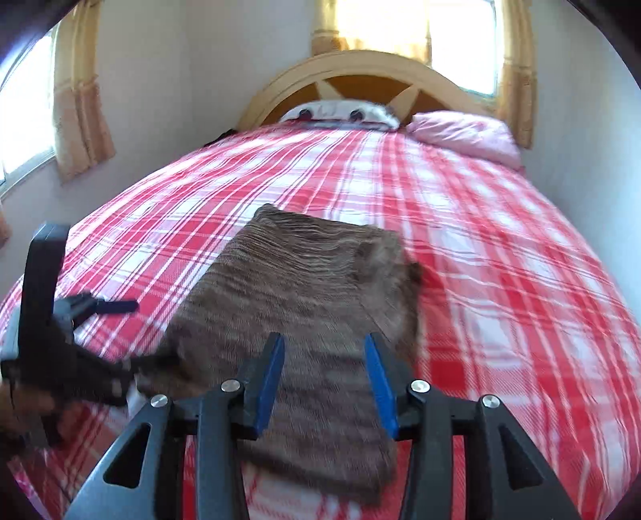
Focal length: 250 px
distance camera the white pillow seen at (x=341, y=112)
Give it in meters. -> ~1.097 meters
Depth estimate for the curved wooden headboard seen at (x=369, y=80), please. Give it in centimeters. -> ~116.6 centimeters
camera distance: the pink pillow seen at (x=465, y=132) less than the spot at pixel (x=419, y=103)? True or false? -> true
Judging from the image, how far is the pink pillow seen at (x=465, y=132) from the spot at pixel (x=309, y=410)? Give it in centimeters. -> ~125.8 centimeters
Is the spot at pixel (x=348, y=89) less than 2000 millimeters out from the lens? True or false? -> true
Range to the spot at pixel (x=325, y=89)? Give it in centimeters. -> ~128.0 centimeters
